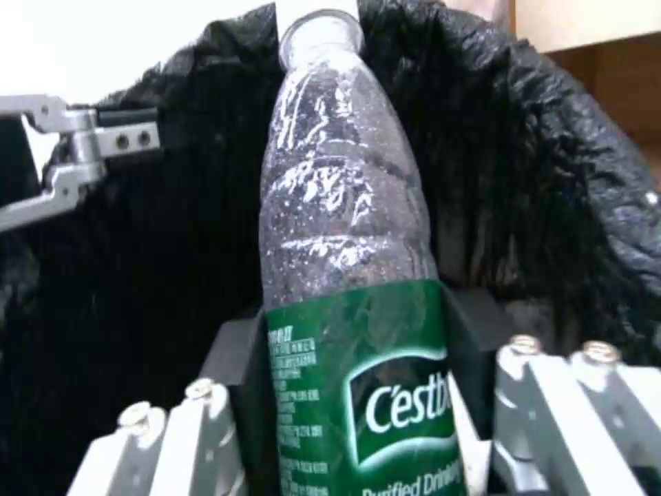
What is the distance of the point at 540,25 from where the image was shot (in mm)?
628

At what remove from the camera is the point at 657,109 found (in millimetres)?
748

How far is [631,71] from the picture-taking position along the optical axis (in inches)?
30.27
